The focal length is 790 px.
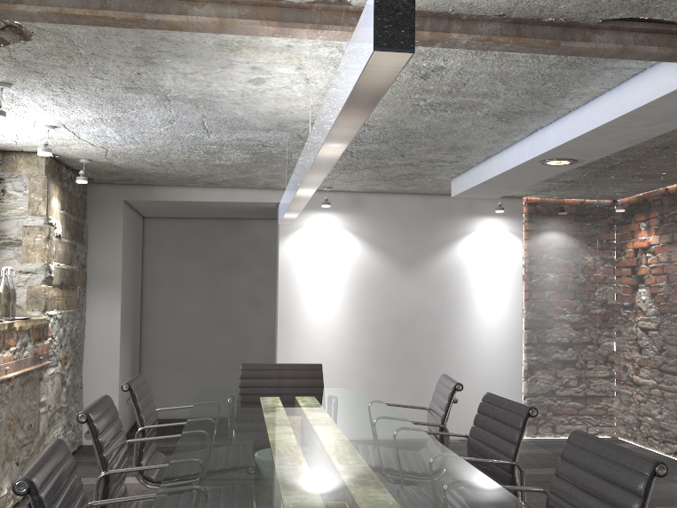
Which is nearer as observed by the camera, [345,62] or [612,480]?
[345,62]

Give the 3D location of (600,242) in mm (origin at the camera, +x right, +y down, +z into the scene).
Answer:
(1844, -78, 5495)

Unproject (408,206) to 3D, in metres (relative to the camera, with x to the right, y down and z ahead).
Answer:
(0.62, -0.42, 6.90)

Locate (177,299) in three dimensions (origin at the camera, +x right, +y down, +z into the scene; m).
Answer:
(-1.61, 0.46, 7.94)

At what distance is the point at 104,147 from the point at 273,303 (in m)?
3.34

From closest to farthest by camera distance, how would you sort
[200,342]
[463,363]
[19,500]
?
1. [19,500]
2. [463,363]
3. [200,342]

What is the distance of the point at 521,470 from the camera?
2.69m

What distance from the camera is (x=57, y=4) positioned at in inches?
96.8

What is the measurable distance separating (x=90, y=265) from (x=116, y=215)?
1.51 feet

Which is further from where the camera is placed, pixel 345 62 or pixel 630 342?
pixel 630 342

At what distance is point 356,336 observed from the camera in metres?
6.78

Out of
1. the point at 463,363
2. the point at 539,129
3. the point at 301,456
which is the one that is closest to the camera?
the point at 301,456

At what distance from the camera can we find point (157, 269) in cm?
794

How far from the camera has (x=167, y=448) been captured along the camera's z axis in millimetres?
6351

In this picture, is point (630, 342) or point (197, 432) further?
point (630, 342)

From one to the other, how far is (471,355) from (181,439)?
4471 millimetres

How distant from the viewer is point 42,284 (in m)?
5.19

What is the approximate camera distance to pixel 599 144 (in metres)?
3.97

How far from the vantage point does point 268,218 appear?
8.05m

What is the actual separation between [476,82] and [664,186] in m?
1.91

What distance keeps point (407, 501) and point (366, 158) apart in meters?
3.54

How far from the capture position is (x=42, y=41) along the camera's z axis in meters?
2.96

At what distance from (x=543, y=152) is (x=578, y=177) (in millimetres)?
1767
